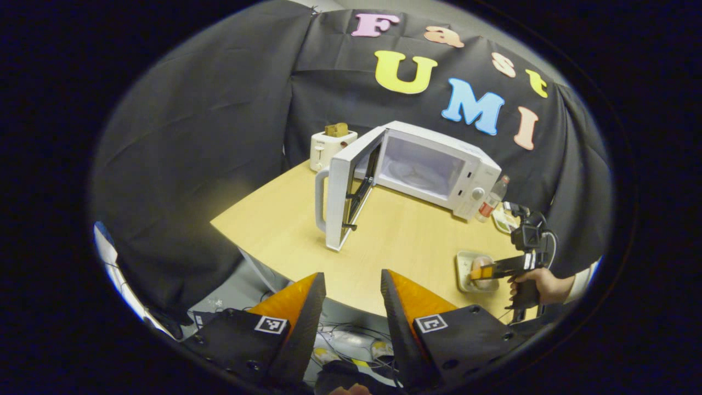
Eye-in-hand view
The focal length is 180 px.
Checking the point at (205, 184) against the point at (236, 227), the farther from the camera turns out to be the point at (205, 184).
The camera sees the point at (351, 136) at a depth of 72 centimeters.
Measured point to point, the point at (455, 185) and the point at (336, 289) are 54 centimeters apart.
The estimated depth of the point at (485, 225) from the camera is 57 centimeters.
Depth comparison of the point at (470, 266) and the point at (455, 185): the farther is the point at (455, 185).
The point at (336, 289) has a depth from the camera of 33 centimeters.
